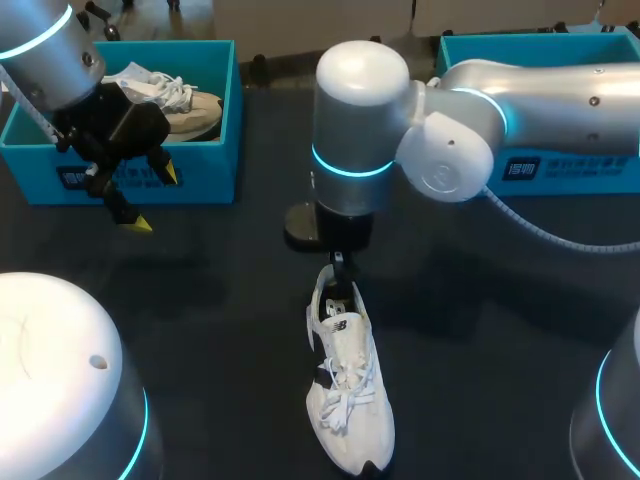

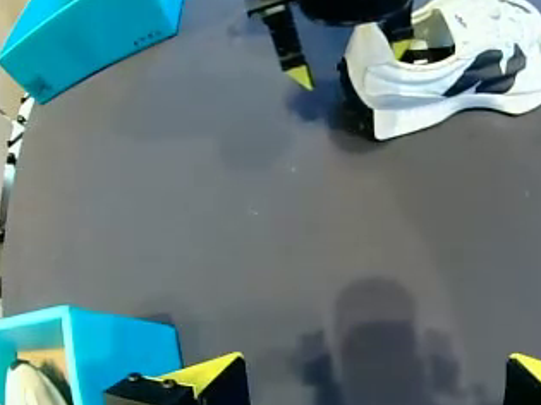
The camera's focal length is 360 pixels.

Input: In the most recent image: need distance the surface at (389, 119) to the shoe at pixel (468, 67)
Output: 9.0 cm
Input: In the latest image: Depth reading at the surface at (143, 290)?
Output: 35.8 cm
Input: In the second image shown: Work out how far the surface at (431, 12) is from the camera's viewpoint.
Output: 28.7 cm
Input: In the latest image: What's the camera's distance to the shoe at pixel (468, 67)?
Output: 26.8 cm
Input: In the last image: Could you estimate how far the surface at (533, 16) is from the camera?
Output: 26.2 cm
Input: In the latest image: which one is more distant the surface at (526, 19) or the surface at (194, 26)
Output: The surface at (194, 26)
